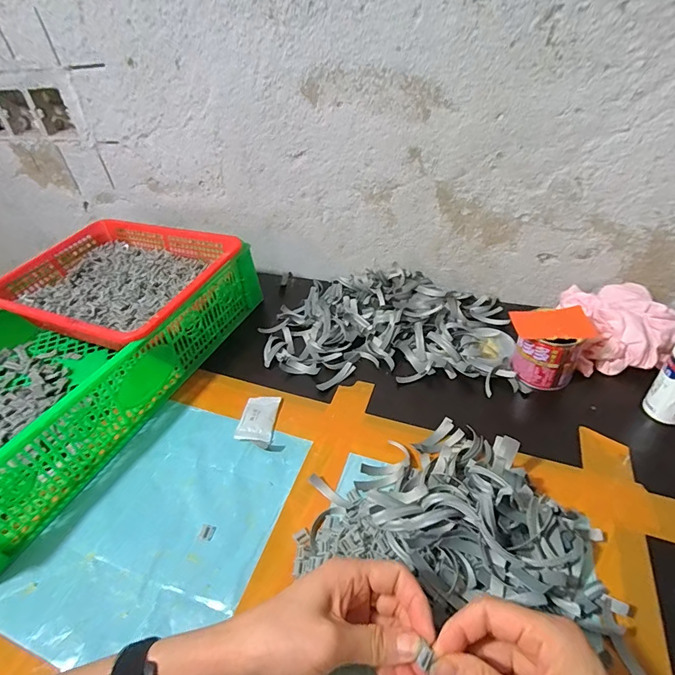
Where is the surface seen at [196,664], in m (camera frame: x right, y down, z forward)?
(-0.084, 0.196, 0.246)

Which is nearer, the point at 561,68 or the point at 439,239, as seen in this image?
the point at 561,68

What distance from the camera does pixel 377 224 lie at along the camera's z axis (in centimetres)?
60.4

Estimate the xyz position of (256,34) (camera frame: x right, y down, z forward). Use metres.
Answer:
(-0.098, -0.370, 0.500)

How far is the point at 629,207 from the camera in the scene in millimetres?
478

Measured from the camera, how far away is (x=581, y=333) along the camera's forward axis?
0.44m

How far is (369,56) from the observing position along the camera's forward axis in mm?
474

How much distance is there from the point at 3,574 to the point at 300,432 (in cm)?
28.9

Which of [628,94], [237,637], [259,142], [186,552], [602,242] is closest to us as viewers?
[237,637]

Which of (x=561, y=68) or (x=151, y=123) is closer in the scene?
(x=561, y=68)

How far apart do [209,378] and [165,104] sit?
0.41 metres

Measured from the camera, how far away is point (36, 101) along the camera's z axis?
0.70 meters

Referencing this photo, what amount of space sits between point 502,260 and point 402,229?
0.483 ft

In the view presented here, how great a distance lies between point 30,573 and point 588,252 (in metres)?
0.69

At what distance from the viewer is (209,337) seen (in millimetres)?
574

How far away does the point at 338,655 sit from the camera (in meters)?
0.24

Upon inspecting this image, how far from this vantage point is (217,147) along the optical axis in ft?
2.03

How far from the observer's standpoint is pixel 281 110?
55.0 centimetres

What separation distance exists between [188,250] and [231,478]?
37.0 cm

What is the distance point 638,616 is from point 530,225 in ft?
1.37

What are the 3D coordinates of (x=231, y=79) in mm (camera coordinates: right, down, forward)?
(-141, -343, 545)

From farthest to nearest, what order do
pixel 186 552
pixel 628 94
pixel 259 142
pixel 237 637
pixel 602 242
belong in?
1. pixel 259 142
2. pixel 602 242
3. pixel 628 94
4. pixel 186 552
5. pixel 237 637

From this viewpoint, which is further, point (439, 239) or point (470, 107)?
point (439, 239)
